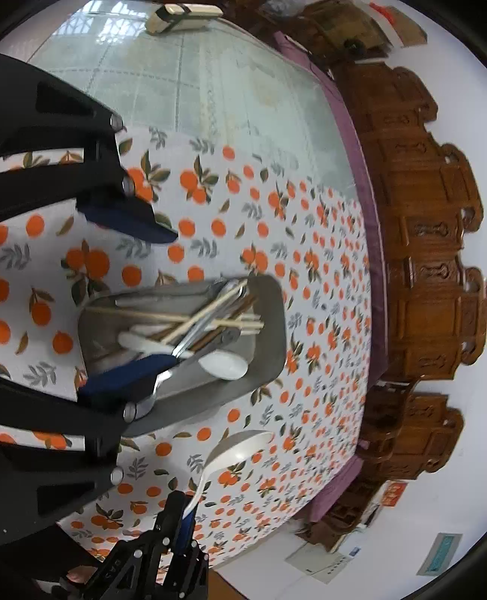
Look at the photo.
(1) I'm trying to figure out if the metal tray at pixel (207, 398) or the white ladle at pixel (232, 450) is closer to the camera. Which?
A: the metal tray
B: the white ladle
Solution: B
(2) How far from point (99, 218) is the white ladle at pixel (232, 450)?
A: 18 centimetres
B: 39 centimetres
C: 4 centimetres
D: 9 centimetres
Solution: A
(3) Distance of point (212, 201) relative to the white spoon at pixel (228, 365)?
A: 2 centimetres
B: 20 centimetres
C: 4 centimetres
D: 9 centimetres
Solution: B
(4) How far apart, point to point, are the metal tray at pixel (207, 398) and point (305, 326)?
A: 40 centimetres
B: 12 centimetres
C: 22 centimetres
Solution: C
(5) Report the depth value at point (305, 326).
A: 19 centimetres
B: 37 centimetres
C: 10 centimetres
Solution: B
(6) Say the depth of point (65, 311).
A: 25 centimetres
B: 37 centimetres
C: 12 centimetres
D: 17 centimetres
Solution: D
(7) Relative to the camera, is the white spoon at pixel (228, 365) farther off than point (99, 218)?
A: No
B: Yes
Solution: B
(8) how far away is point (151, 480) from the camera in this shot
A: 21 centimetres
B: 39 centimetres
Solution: A
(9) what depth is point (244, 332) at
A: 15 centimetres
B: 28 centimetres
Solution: B
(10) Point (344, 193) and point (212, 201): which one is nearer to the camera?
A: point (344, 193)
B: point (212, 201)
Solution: B
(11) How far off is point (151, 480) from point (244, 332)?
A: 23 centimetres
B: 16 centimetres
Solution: A
